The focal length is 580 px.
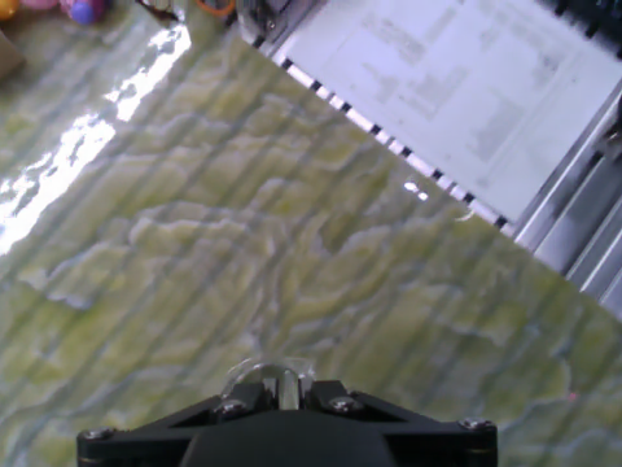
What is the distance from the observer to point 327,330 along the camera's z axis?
576mm

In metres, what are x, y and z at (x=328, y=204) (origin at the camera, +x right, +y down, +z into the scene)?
(0.018, -0.030, 0.597)

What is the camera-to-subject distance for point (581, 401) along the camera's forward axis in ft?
1.871

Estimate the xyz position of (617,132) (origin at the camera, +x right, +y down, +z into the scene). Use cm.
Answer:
(30.9, -10.1, 59.8)

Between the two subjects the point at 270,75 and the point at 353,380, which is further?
the point at 270,75

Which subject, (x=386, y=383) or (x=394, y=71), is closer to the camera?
(x=386, y=383)

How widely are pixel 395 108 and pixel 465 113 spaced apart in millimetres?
73

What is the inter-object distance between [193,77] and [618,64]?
1.478 ft

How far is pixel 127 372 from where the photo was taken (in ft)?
1.858

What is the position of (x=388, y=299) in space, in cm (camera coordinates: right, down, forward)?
(7.6, 6.5, 58.2)

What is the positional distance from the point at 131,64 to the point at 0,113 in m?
0.145

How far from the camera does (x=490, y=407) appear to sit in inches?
22.34

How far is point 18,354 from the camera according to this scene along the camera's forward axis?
22.33 inches

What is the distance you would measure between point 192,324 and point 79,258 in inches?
5.21

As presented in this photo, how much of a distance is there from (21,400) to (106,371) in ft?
0.276

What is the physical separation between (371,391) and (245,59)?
1.198 feet

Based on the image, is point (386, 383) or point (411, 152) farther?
point (411, 152)

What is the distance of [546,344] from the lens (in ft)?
1.897

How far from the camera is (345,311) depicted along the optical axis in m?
0.579

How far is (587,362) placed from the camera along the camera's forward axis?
57.6cm

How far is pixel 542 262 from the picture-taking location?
591 millimetres
